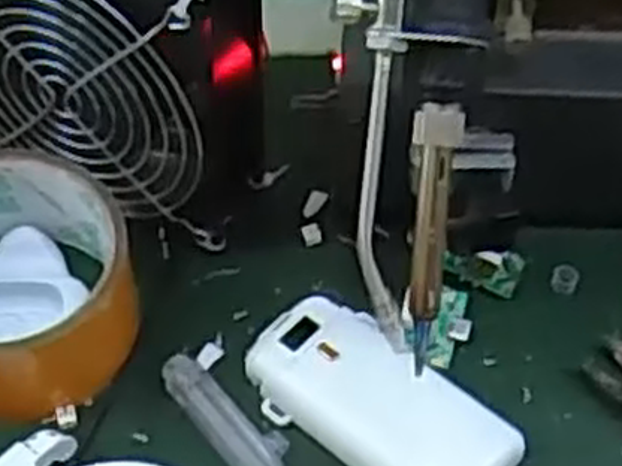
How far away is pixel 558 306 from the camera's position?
1.338 feet

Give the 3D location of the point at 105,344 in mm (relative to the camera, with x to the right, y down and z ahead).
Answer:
(-73, 39, 386)

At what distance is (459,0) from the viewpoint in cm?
27.3

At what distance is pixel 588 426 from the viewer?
0.379 metres

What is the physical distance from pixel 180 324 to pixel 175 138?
0.068 m

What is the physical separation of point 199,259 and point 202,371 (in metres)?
0.054

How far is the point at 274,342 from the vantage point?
386 millimetres

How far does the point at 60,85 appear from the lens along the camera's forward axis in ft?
1.271

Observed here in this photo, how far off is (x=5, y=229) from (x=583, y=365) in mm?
217

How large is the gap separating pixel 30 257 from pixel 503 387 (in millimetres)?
179

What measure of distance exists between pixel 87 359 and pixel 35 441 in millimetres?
36

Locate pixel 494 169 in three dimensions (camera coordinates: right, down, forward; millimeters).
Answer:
(60, -21, 381)

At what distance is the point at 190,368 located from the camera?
38.5cm

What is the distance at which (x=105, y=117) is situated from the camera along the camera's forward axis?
39.0 centimetres

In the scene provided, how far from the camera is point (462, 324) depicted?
396 millimetres

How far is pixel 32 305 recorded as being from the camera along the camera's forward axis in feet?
1.318

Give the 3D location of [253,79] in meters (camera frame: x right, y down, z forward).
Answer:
(-0.021, -0.054, 0.401)

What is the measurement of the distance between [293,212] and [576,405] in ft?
0.422
